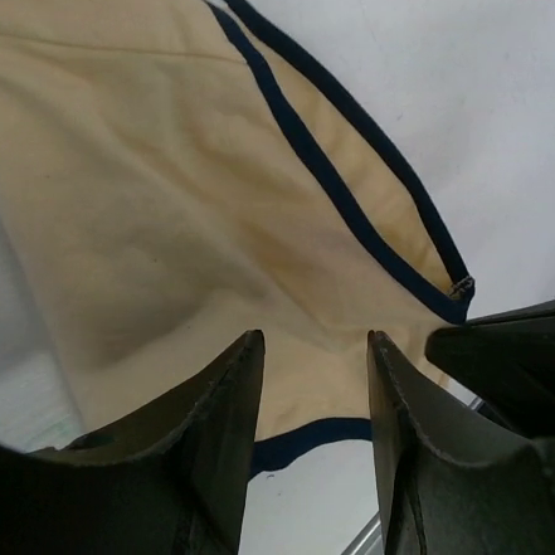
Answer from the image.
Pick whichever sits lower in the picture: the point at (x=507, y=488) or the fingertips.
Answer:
The point at (x=507, y=488) is lower in the picture.
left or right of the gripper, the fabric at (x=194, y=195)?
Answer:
That's left.
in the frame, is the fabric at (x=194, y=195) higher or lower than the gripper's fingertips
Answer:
In the frame, the fabric at (x=194, y=195) appears higher than the gripper's fingertips.
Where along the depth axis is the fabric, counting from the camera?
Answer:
Approximately 7 inches.
